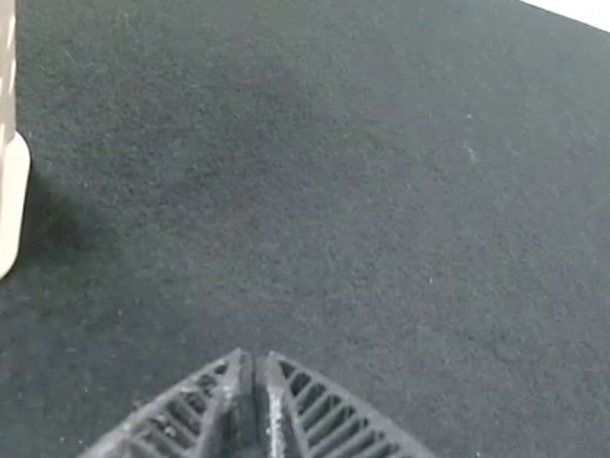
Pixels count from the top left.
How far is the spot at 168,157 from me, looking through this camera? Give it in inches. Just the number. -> 9.4
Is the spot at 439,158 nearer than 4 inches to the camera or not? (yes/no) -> no
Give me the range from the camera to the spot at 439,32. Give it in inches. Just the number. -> 13.3
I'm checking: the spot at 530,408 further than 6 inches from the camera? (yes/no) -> yes
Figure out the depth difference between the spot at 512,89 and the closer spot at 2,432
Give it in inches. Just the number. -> 6.2
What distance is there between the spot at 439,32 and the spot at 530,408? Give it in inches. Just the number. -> 7.8
